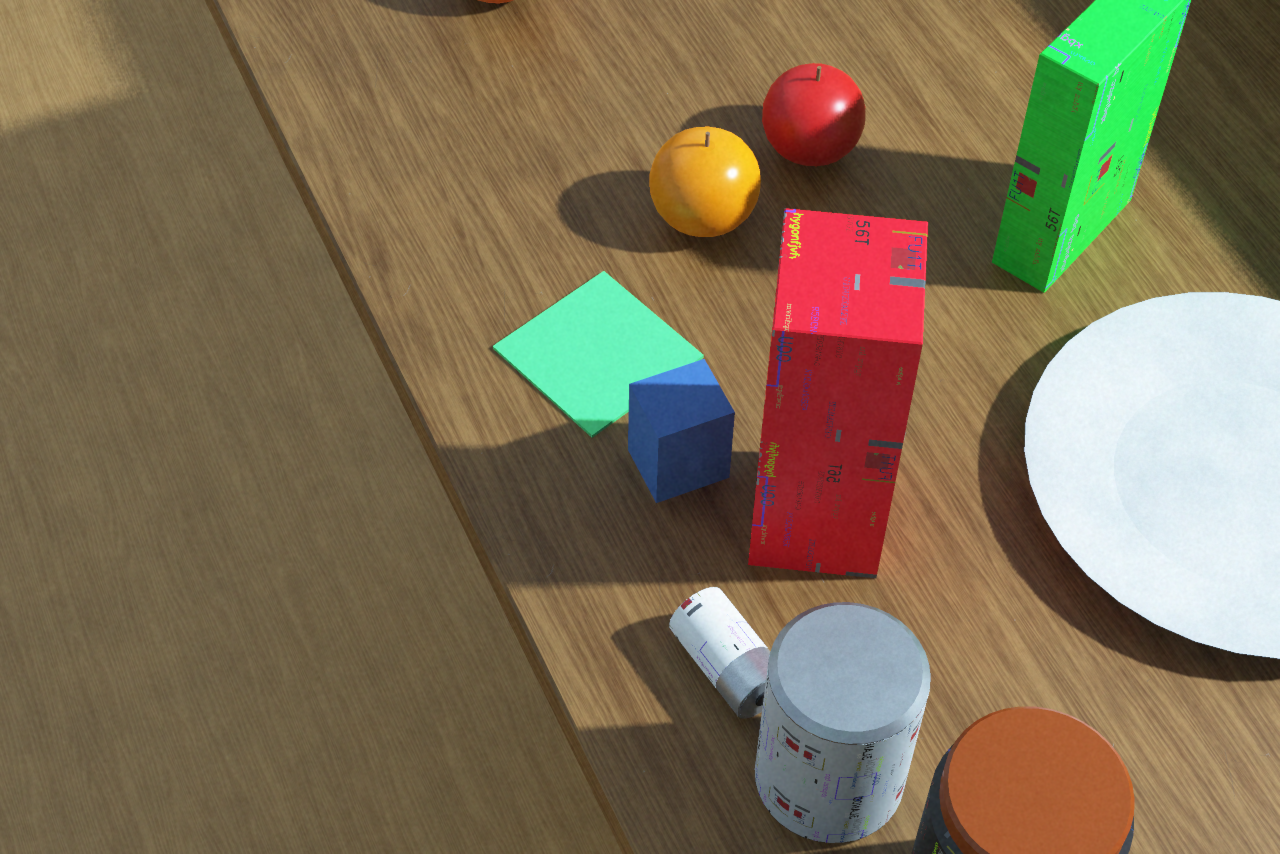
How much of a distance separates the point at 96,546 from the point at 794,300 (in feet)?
3.408

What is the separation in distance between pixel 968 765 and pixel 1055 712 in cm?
4.8

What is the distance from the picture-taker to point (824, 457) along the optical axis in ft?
3.301

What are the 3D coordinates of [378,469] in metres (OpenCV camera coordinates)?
(-0.238, 0.039, 1.862)

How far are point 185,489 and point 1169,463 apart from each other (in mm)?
1003

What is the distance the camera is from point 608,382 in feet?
3.808

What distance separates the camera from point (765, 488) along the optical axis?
3.388ft

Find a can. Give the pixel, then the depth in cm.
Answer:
(840,721), 91.2 cm

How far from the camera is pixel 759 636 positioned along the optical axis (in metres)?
1.065

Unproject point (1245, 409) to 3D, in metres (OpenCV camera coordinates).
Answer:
(0.341, -0.010, 1.154)

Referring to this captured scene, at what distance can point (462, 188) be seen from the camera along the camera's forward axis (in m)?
1.252

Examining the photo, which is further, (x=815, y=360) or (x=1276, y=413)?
(x=1276, y=413)

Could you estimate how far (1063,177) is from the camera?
3.723 ft

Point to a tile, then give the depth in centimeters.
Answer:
(594,351), 117.4 centimeters

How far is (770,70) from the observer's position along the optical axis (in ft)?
4.324

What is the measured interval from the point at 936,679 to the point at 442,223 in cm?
41.4

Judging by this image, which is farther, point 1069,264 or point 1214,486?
point 1069,264

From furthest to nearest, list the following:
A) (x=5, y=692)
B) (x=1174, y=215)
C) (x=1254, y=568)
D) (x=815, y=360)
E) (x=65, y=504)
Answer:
1. (x=65, y=504)
2. (x=5, y=692)
3. (x=1174, y=215)
4. (x=1254, y=568)
5. (x=815, y=360)

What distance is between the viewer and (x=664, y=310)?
1.196 meters
